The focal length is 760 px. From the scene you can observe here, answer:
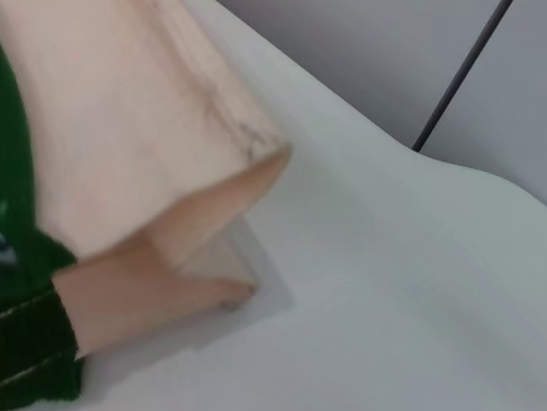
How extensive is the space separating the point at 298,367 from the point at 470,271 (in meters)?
0.089

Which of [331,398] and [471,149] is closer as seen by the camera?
[331,398]

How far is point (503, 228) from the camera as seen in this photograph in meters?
0.327

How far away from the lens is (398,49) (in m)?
0.340

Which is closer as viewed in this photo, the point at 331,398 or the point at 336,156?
the point at 331,398

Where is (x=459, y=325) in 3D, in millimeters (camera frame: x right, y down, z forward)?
(73, 47, 297)

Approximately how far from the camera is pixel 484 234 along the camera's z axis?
324 mm

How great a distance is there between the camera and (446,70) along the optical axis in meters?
0.326

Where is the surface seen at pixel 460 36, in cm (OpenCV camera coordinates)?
(7.7, -7.0, 31.2)

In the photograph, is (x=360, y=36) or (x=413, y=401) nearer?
(x=413, y=401)

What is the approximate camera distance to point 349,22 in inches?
13.92

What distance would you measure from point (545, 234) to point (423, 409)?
10.5 centimetres

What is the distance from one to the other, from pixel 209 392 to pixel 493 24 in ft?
0.579

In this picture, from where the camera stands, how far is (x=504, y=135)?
324mm

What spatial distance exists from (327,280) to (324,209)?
0.034m

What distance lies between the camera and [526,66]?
0.298 metres

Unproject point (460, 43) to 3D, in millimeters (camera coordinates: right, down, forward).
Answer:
(78, -67, 314)

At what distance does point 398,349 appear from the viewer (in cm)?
28.5

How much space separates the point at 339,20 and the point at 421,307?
143 mm

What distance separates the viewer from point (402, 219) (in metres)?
0.321

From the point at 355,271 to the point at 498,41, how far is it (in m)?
0.108
